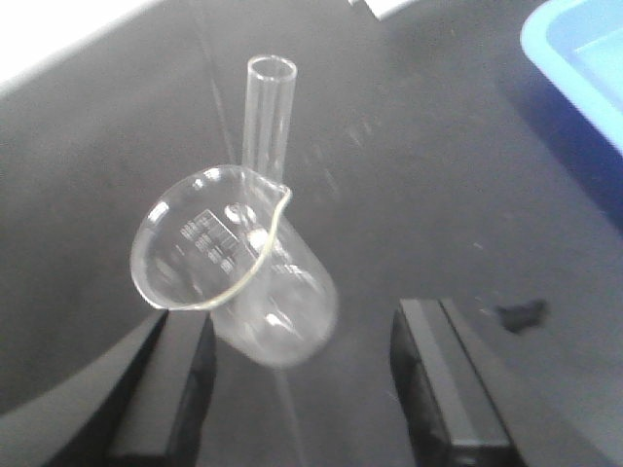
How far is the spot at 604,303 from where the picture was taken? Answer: about 0.235 metres
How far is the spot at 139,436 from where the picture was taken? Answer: about 0.071 metres
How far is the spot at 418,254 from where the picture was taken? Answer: about 0.290 metres
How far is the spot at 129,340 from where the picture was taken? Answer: about 0.092 metres
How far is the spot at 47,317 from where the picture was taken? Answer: about 0.401 metres
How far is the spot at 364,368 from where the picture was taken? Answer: about 0.266 metres
